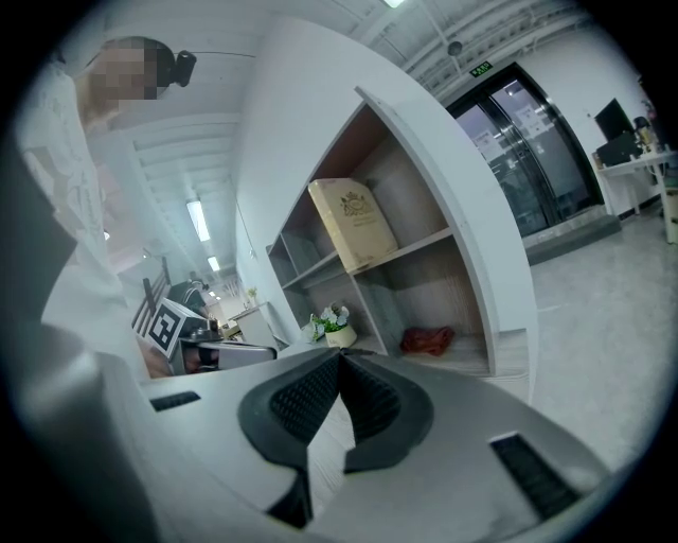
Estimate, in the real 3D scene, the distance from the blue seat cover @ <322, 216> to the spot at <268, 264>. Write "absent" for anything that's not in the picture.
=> absent
How far back from the lens is the book? Write "absent" for anything that's not in the picture.
=> Around 1.2ft.
